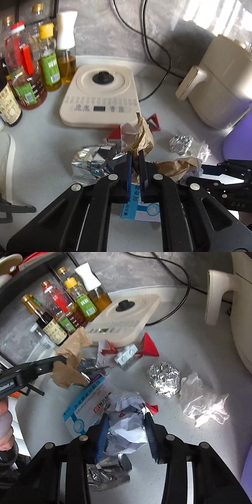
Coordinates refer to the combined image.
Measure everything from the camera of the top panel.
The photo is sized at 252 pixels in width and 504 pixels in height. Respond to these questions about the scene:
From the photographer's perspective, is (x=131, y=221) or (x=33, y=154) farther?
(x=33, y=154)

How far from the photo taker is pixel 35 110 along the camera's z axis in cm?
23.5

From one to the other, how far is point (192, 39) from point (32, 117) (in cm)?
51.9

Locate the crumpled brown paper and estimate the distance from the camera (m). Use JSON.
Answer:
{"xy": [143, 136], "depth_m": 0.122}

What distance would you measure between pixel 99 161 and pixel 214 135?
330mm

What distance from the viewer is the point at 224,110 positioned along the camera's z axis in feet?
0.77

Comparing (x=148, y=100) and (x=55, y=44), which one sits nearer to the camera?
(x=55, y=44)

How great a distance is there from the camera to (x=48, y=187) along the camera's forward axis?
154 millimetres

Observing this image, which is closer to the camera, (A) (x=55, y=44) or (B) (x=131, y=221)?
(B) (x=131, y=221)

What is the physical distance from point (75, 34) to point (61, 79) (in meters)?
0.14

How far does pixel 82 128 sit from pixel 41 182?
137 millimetres

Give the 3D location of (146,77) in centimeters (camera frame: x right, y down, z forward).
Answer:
(6.8, -17.1, 38.7)

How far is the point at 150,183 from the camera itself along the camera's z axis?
75mm

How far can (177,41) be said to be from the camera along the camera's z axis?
0.931 feet

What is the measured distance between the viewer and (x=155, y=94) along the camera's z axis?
0.34 metres

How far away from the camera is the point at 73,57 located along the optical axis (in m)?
0.27

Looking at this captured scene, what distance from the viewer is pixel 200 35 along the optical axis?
252 millimetres

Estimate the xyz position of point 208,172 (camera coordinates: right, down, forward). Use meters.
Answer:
(0.142, 0.082, 0.159)
